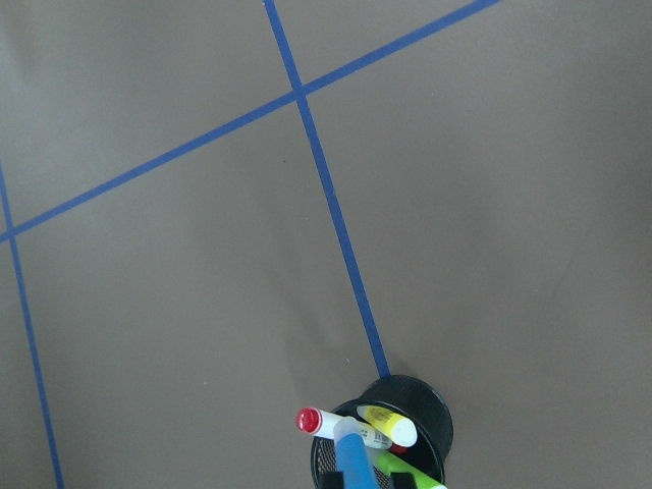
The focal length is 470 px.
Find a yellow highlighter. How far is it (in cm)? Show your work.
Pixel: (399, 428)
Opposite edges: (368, 405), (415, 441)
Apparent size = √((415 - 368)² + (441 - 405)²) = 59 px
Physical size ≈ 4.2 cm
Distance = focal length · physical size / apparent size = 470 · 4.2 / 59 = 33.5 cm
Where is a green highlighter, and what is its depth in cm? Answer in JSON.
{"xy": [385, 460], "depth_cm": 34.2}
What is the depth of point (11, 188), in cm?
57.5
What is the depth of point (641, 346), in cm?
34.4
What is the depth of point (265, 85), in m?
0.462
